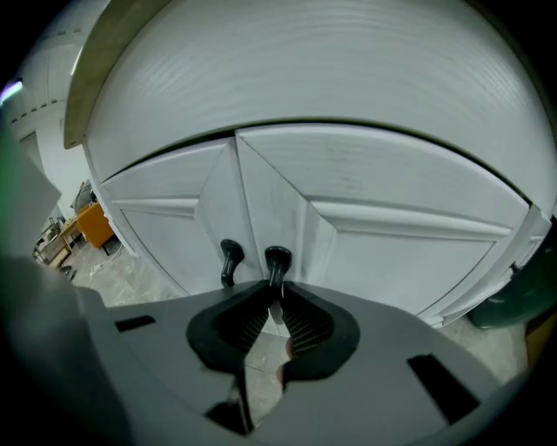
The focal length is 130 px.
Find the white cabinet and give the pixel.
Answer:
(392, 235)

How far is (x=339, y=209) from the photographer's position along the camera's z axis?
7.5 cm

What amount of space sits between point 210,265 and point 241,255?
48 millimetres

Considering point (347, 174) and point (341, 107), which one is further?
point (347, 174)

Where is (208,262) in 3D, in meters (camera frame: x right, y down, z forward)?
(-0.074, 0.048, 0.126)

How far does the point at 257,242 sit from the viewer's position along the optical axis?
10.5cm

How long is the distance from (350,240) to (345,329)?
6.5 cm

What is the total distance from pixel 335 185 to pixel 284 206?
0.03 m

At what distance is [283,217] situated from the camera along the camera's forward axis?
0.293 feet

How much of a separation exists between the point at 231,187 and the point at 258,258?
7.1 centimetres

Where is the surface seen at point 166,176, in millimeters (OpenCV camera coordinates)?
(-71, -26, 67)

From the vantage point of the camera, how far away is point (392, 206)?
63 millimetres

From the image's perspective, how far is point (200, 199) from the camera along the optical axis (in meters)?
0.07

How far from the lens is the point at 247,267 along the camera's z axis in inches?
4.76

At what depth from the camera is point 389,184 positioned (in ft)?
0.19

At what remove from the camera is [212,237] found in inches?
3.82

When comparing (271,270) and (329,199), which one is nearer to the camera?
(329,199)

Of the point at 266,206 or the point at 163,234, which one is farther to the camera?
the point at 163,234
